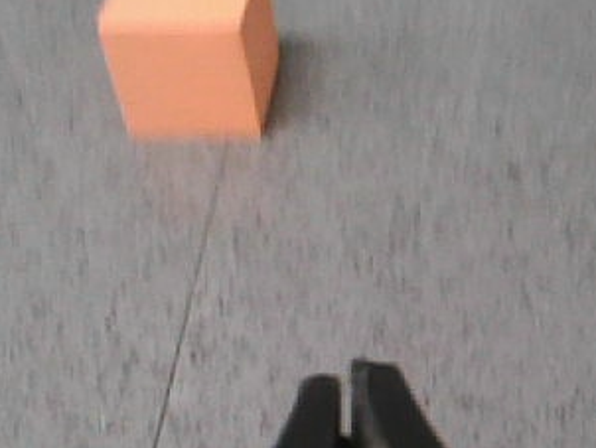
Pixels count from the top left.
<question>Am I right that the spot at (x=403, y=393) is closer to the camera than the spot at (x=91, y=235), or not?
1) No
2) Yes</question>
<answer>2) Yes</answer>
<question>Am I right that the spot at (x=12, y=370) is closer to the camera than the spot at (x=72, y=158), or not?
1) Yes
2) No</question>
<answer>1) Yes</answer>
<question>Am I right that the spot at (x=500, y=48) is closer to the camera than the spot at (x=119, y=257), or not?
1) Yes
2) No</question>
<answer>2) No</answer>
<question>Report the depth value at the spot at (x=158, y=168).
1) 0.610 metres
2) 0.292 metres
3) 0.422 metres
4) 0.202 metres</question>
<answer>3) 0.422 metres</answer>
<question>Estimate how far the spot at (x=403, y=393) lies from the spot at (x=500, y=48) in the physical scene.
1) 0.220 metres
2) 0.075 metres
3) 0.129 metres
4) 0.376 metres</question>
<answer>4) 0.376 metres</answer>
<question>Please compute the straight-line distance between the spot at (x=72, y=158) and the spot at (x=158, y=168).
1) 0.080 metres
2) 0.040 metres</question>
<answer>2) 0.040 metres</answer>
